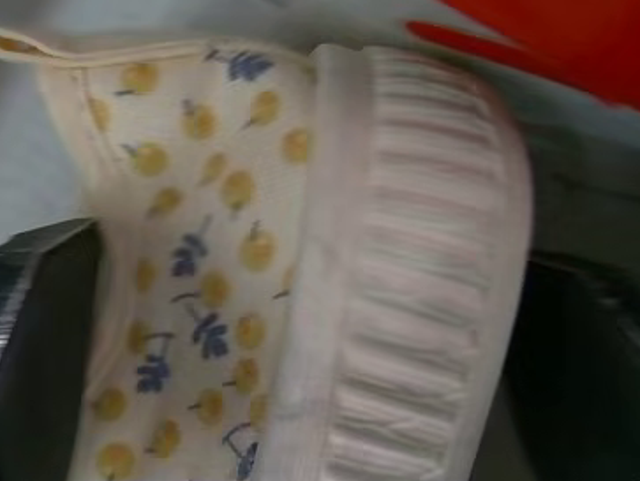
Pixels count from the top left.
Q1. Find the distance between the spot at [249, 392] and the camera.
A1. About 91 mm

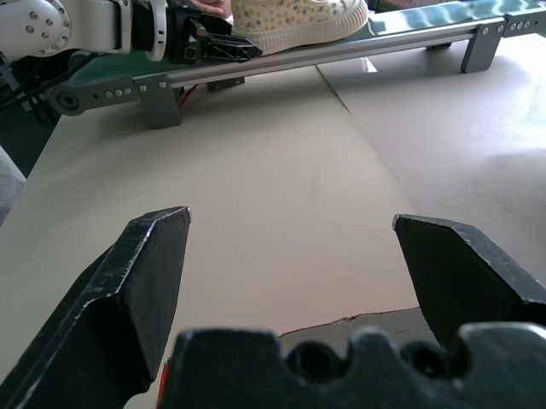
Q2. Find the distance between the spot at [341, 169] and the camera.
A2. About 356 mm

